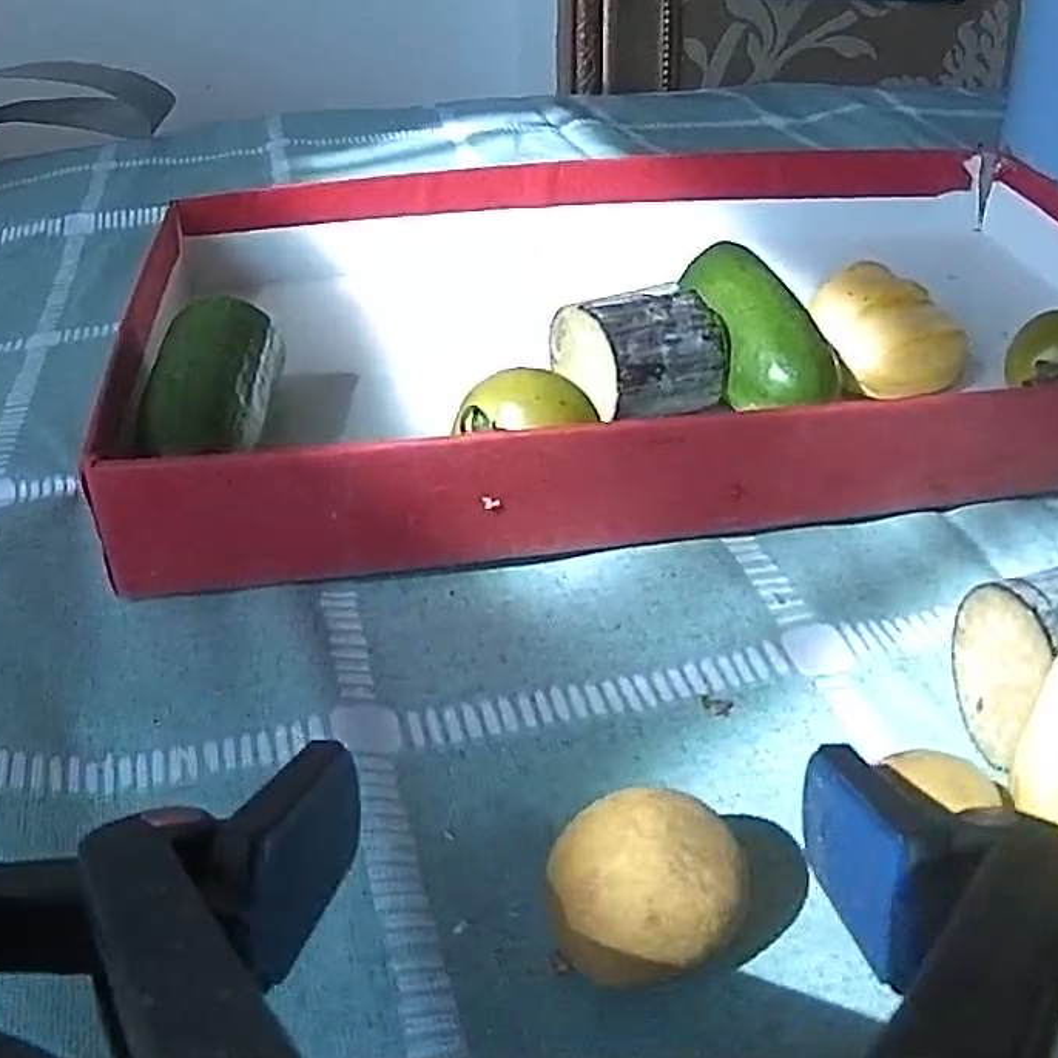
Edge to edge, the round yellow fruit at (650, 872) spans 3 centimetres.
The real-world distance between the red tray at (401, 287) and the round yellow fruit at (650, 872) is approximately 26 centimetres.
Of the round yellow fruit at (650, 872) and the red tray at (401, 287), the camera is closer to the round yellow fruit.
